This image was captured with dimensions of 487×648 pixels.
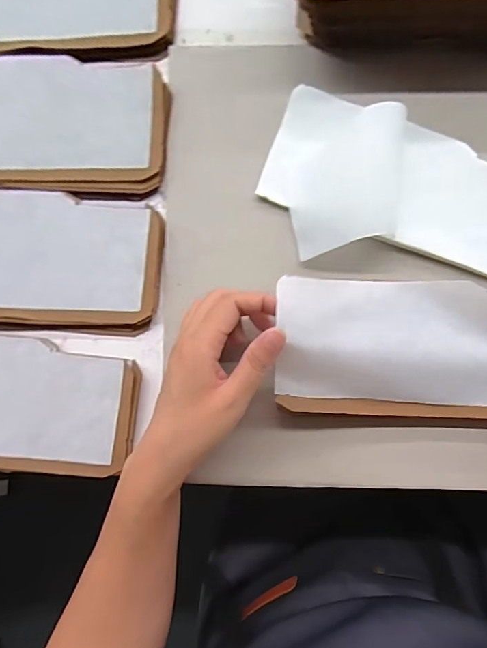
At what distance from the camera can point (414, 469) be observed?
1.053 feet

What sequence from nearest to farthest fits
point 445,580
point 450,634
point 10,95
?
point 450,634
point 445,580
point 10,95

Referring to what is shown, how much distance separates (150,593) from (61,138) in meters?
0.37

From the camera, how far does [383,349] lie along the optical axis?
0.31m

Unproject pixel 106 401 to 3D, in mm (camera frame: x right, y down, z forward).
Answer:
(-103, 67, 366)

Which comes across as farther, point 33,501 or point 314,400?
point 33,501

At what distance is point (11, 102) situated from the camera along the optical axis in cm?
44.6

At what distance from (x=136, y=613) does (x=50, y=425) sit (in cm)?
16.2

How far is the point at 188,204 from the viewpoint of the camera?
0.41 meters

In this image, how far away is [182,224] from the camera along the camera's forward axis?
0.40 meters

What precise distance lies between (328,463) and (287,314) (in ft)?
0.40

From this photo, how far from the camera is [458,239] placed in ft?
1.13

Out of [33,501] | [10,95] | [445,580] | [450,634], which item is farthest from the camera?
[33,501]

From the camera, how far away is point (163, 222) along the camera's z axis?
40.2 centimetres

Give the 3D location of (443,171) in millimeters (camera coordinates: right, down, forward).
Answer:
(160, -114, 355)

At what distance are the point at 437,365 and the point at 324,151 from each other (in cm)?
18.8

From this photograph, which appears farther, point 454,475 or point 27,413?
point 27,413

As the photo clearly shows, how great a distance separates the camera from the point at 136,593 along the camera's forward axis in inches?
12.10

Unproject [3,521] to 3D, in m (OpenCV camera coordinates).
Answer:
(-0.547, 0.474, 1.066)

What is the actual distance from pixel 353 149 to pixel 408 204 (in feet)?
0.19

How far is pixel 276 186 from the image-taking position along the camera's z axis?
15.28 inches

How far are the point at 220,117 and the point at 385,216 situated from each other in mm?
165

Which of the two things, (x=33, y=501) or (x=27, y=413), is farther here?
(x=33, y=501)
